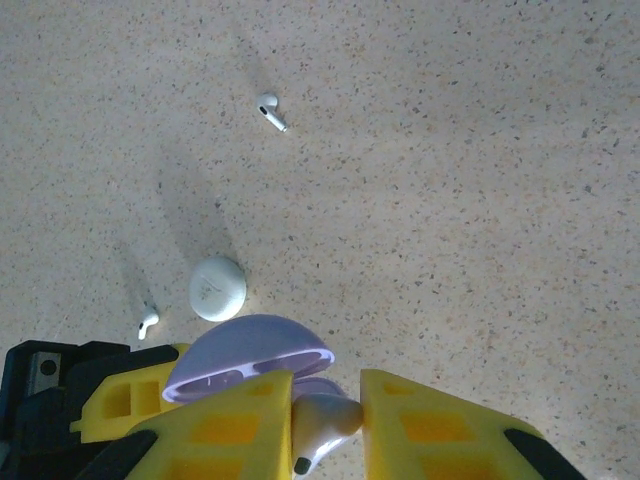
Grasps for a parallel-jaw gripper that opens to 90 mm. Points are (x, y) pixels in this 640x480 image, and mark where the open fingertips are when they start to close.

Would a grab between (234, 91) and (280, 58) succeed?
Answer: No

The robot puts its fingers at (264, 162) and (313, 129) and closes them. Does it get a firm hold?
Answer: No

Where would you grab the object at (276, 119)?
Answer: [[255, 125], [292, 104]]

